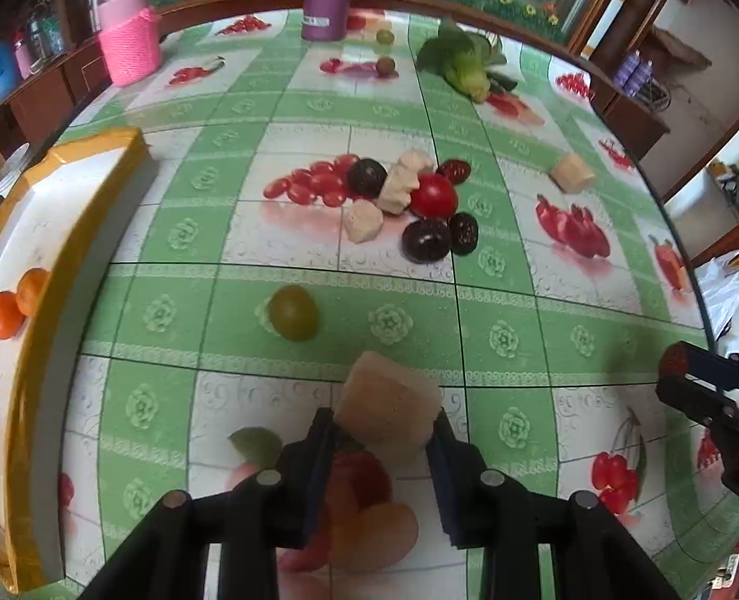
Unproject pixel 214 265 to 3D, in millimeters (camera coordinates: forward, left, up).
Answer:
(166, 87, 21)

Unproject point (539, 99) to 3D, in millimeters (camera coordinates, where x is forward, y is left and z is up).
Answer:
(360, -245, 305)

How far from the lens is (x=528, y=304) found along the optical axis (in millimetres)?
187

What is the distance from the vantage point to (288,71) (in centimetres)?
27.8

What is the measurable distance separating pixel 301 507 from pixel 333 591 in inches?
3.53

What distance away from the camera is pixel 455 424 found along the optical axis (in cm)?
14.6

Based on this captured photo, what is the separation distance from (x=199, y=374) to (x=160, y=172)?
0.163 meters

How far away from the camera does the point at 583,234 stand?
23.2 centimetres

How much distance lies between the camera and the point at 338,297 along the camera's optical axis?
0.552ft

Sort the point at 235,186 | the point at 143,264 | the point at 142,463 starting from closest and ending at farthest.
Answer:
the point at 142,463
the point at 143,264
the point at 235,186

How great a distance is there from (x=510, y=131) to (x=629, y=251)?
17.4 centimetres

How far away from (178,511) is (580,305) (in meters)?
0.248

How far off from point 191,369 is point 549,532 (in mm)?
160

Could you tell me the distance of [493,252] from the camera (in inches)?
7.87

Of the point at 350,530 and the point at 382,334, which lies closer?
the point at 350,530

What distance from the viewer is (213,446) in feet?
0.407

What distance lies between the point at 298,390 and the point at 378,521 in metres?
0.072

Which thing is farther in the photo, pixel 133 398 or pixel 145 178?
pixel 145 178

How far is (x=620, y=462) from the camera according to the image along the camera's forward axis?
0.480 feet

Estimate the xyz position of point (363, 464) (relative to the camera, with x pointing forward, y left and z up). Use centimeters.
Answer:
(13.2, 0.3, -7.4)

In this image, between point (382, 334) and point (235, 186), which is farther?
point (235, 186)

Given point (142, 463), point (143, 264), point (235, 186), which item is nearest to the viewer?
point (142, 463)

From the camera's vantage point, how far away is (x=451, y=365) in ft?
0.528
